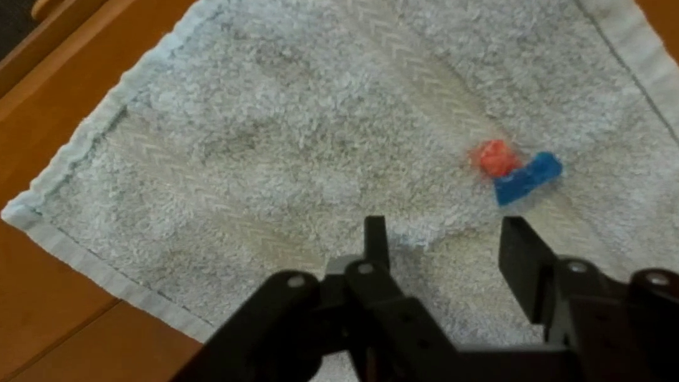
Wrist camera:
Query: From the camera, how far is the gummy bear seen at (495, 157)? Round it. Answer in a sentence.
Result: The picture puts the gummy bear seen at (495, 157) at a depth of 18 centimeters.
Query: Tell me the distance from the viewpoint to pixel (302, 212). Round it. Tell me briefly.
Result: The distance between the lens and pixel (302, 212) is 19 centimeters.
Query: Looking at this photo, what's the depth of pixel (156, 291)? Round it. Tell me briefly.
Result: Pixel (156, 291) appears at a camera distance of 21 centimeters.
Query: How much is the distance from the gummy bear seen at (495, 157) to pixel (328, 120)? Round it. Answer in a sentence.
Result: The distance of the gummy bear seen at (495, 157) from pixel (328, 120) is about 7 centimeters.
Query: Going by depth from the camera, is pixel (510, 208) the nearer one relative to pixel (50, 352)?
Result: Yes.
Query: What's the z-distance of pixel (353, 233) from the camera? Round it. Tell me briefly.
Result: Pixel (353, 233) appears at a camera distance of 20 centimeters.
